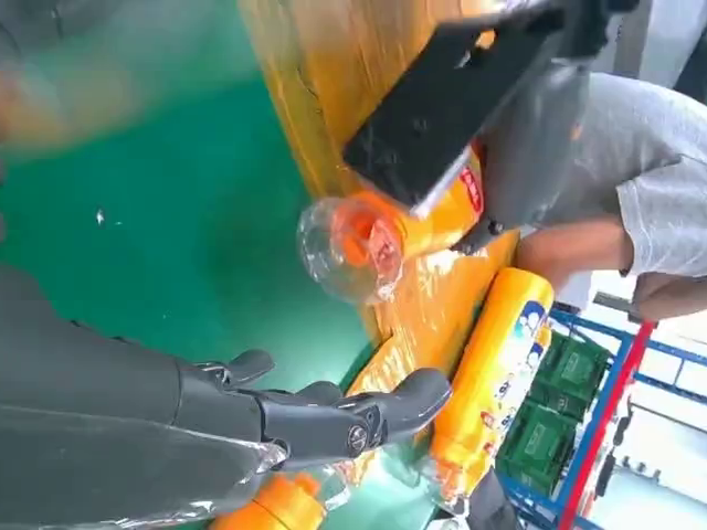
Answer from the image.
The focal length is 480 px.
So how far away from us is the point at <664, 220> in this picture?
It's 63.1 cm away.
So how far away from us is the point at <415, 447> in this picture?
It's 63.5 cm away.
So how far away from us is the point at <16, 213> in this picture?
It's 17.7 cm away.
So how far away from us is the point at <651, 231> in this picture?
It's 63.2 cm away.
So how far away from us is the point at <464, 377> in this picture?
It's 61.8 cm away.
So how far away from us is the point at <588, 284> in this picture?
It's 162.2 cm away.
